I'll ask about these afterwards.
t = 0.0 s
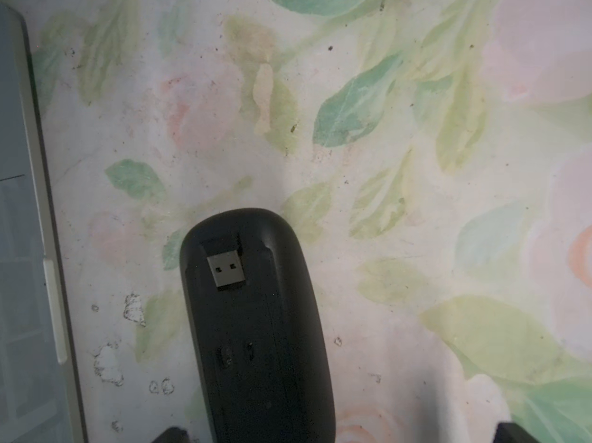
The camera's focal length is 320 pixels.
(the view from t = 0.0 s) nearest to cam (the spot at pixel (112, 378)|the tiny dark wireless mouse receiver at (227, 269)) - the tiny dark wireless mouse receiver at (227, 269)
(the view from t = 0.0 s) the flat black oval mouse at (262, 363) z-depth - 12.4 centimeters
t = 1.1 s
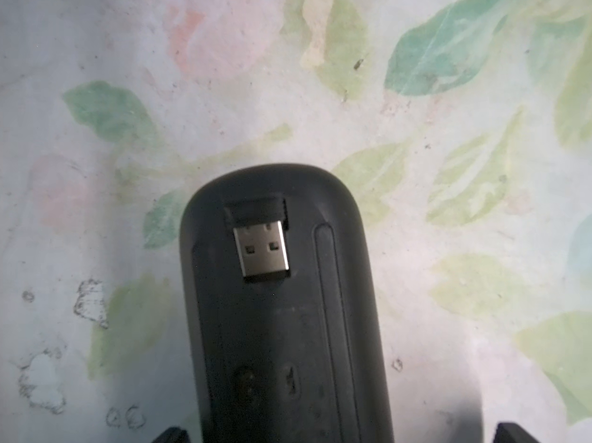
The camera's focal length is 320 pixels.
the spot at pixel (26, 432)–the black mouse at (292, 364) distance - 11.1 centimeters
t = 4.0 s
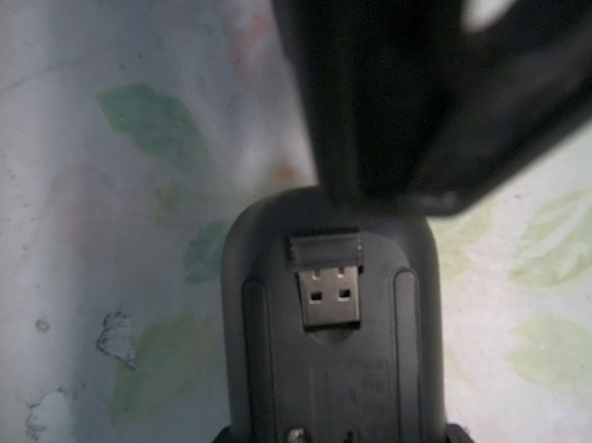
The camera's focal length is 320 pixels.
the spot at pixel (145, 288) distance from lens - 10.4 centimeters
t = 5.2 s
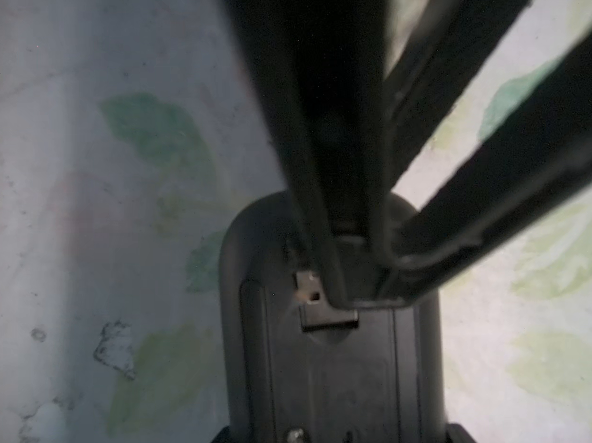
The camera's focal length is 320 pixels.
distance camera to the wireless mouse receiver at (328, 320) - 7.3 centimeters
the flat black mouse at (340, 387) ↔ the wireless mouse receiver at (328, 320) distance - 1.5 centimeters
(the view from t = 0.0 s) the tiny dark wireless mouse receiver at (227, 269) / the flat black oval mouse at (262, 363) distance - 3.7 centimeters
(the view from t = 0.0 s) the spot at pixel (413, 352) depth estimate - 13.1 centimeters
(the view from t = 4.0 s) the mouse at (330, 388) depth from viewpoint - 6.8 centimeters
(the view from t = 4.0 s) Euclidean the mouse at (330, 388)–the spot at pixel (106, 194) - 8.6 centimeters
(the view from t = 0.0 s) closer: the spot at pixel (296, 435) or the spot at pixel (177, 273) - the spot at pixel (296, 435)
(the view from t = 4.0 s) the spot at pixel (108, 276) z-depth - 10.7 centimeters
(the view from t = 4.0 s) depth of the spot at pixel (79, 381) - 10.7 centimeters
